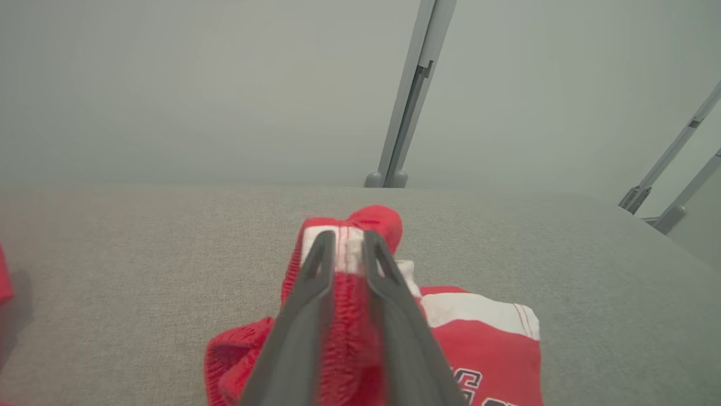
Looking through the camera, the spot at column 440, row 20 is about sixty-one centimetres away.
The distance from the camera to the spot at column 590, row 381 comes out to twenty-four centimetres.
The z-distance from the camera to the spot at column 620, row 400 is twenty-three centimetres.
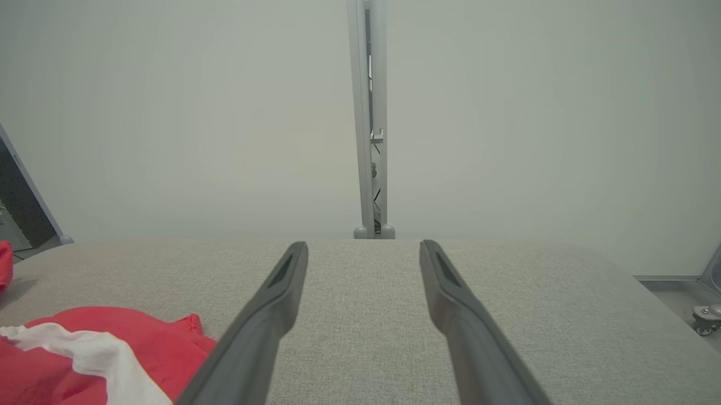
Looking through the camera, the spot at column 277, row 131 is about sixty-eight centimetres away.
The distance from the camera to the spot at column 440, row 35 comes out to fifty-seven centimetres.
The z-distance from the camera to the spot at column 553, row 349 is twenty-six centimetres.
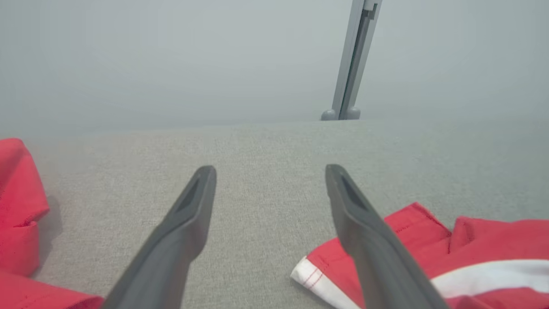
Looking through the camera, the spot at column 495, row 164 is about thirty-six centimetres away.
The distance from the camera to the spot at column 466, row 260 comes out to eighteen centimetres.
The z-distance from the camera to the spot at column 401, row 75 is seventy-five centimetres.
